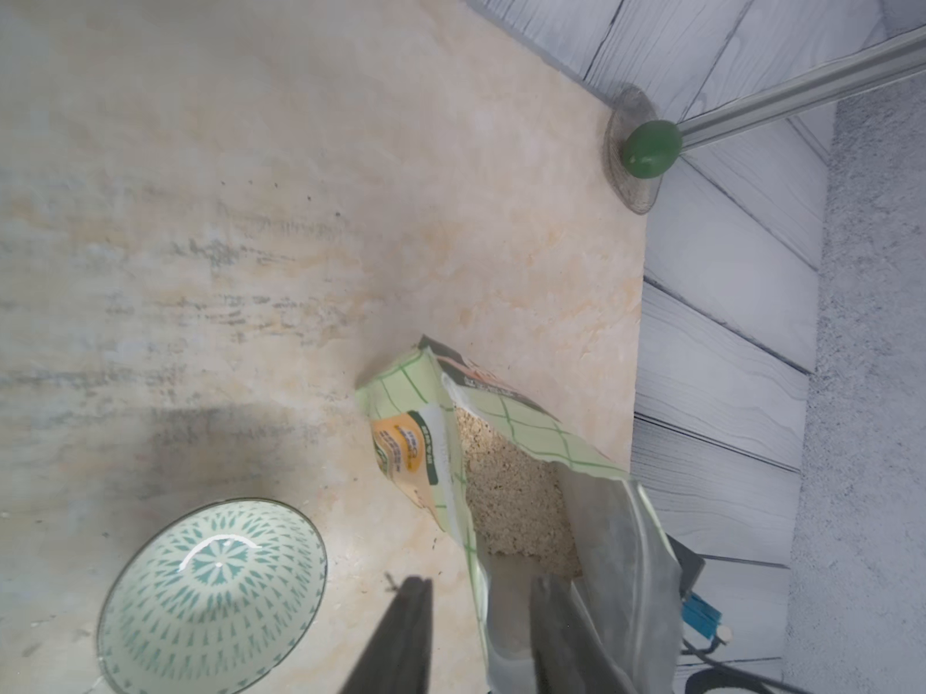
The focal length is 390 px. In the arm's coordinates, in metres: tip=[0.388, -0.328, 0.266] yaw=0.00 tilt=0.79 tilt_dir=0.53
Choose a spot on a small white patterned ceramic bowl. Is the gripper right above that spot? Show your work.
Small white patterned ceramic bowl: pixel (215, 596)
Going straight down, the gripper lands at: (243, 414)
Error right in the image ≈ -0.026 m
Error up in the image ≈ -0.113 m
Image right, in the arm's axes = (cos(yaw), sin(yaw)) = (cos(0.00), sin(0.00)) = (1.000, 0.000)
Image up, in the arm's axes = (-sin(yaw), cos(yaw)) = (0.000, 1.000)
Move = error right · image right + error up · image up = -0.026 · (1.000, 0.000) + (-0.113) · (0.000, 1.000) = (-0.026, -0.113) m
Target = tip + move = (0.388, -0.328) + (-0.026, -0.113) = (0.362, -0.441) m
Distance to move = √((-0.026)² + (-0.113)²) = 0.116 m
Lined up (within 0.02 m)? 0.116 ≥ 0.02, so no
